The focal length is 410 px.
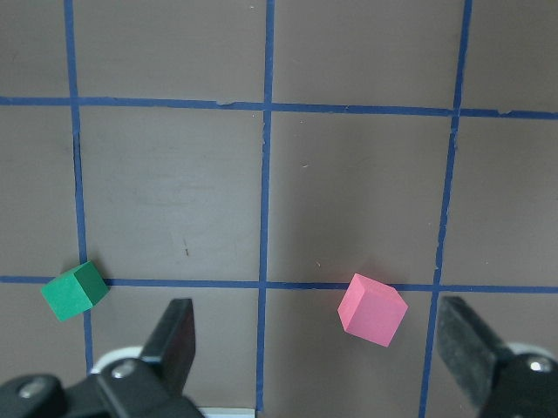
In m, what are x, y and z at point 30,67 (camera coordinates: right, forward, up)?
(-0.310, 0.493, 0.171)

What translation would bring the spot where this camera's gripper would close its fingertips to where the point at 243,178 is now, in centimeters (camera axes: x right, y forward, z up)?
(-6.6, 36.6, 7.6)

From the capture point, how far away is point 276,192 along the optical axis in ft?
1.74

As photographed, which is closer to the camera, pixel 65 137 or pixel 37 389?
pixel 37 389

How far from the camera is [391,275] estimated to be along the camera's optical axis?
55.5 cm

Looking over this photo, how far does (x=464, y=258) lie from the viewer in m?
0.55

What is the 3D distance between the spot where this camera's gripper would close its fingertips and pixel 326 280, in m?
0.40

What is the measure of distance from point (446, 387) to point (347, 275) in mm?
228

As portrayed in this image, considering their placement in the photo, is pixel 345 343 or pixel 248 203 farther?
pixel 345 343

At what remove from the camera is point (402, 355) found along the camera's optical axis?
57.7 centimetres

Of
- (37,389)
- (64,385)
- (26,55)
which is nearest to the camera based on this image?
(37,389)

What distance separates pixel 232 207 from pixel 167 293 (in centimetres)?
14.8

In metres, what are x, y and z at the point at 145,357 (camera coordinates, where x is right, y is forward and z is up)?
(-0.038, 0.109, -0.040)

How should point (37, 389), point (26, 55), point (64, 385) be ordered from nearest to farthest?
point (37, 389) < point (26, 55) < point (64, 385)

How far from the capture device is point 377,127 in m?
0.52

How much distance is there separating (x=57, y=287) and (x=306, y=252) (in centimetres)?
31.2

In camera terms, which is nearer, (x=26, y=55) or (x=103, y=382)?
(x=103, y=382)

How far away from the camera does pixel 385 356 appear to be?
22.72 inches

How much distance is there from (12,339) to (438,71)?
2.193ft

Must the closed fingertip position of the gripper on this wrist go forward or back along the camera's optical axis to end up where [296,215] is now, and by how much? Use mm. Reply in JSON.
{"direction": "forward", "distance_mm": 377}

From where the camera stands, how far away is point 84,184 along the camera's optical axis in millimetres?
521

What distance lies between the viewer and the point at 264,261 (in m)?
0.55

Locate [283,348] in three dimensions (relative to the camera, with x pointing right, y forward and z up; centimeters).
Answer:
(-0.3, 57.1, -19.8)

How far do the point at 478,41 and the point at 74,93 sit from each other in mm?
501

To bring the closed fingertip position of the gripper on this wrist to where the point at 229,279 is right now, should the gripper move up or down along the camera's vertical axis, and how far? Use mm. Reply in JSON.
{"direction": "down", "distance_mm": 59}

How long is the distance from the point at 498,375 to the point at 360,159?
434 millimetres

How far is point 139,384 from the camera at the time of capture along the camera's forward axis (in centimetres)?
9.4
